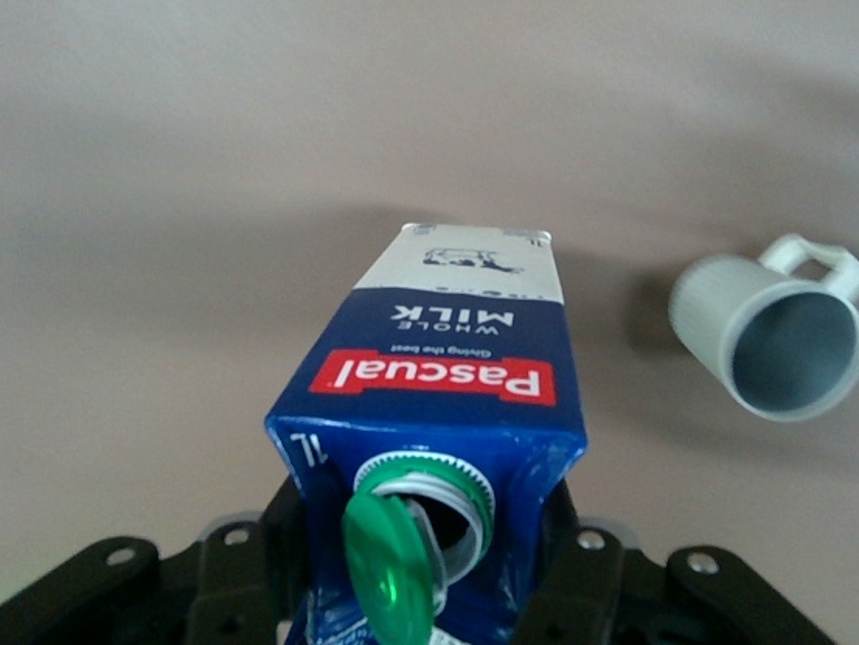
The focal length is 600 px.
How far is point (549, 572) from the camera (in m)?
0.103
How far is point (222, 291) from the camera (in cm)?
42.6
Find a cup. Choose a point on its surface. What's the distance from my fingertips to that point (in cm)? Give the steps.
Where the fingertips would meet: at (430, 506), depth ≈ 16.4 cm
Cup: at (802, 345), depth ≈ 38.5 cm
Forward = object depth − fingertip depth = 38.5 − 16.4 = 22.1 cm
Right of the fingertips ≈ 22.6 cm
Down from the fingertips ≈ -1.9 cm
Straight-line distance = √(forward² + right² + down²) = √(22.1² + 22.6² + (-1.9)²) = 31.7 cm
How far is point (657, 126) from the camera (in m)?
0.404
